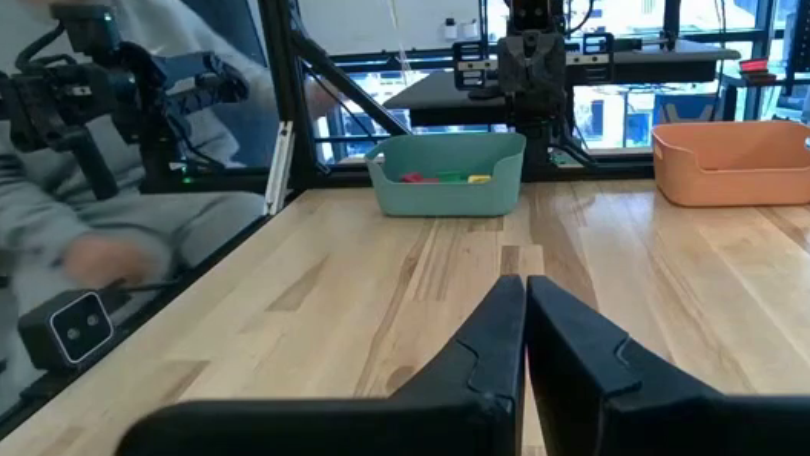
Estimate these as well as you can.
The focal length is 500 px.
Measured across, the teal tray located at <470, 154> comes to 18.7 centimeters.
Seen from the camera, the teal tray located at <470, 154> lies at a depth of 72.0 centimeters.
